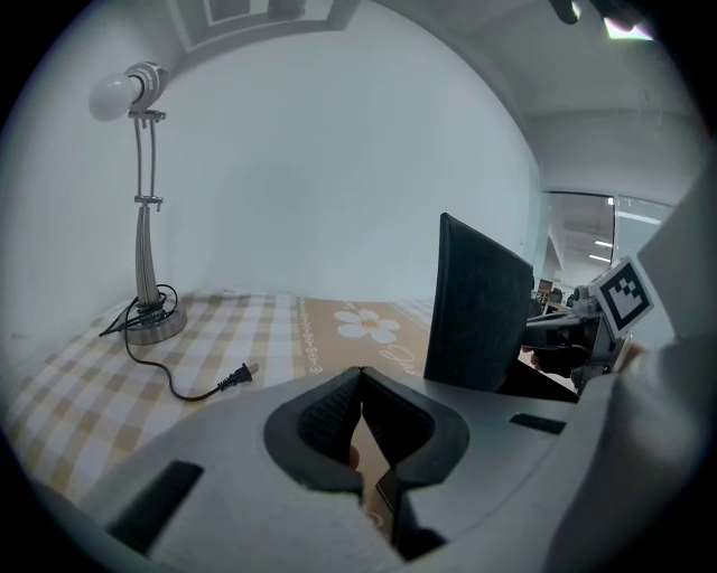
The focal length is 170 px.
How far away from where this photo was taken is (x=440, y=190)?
0.622 m

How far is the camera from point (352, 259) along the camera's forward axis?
0.551 m

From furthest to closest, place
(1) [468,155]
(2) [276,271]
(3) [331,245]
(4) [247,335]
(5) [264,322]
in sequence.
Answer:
(1) [468,155] → (3) [331,245] → (2) [276,271] → (5) [264,322] → (4) [247,335]

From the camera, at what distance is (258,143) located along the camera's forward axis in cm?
34.3

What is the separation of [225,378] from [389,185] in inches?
25.72

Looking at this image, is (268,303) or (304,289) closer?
(268,303)

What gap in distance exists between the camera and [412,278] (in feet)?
2.221

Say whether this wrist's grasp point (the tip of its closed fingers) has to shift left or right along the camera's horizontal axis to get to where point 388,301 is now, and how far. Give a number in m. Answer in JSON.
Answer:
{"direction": "right", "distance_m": 0.109}

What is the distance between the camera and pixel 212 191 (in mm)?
335

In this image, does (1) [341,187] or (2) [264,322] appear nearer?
(2) [264,322]

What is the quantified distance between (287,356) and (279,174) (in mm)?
461

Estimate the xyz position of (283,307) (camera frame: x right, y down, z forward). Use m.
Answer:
(-0.203, 0.060, 0.440)

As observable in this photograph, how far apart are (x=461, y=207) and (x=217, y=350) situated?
997mm

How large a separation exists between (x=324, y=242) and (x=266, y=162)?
0.286 metres

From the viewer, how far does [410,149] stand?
518 millimetres

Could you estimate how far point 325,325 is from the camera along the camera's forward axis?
1.284ft

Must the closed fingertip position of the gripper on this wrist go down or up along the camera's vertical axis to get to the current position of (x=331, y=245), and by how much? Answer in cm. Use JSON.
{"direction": "up", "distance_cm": 17.7}

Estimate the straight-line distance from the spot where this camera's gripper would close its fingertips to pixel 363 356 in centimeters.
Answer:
20.4

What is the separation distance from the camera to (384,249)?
0.588 metres

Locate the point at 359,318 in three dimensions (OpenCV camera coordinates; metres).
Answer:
(0.003, 0.090, 0.455)

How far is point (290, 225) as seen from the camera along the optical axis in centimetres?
44.8

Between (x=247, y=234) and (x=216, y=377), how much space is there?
0.371m

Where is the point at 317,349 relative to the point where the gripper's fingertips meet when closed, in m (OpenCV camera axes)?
(-0.082, 0.066, 0.186)

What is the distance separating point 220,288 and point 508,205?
5.412 feet

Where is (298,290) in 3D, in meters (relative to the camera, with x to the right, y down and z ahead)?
(-0.184, 0.015, 0.509)

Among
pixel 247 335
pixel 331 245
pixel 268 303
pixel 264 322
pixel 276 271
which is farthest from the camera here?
pixel 331 245
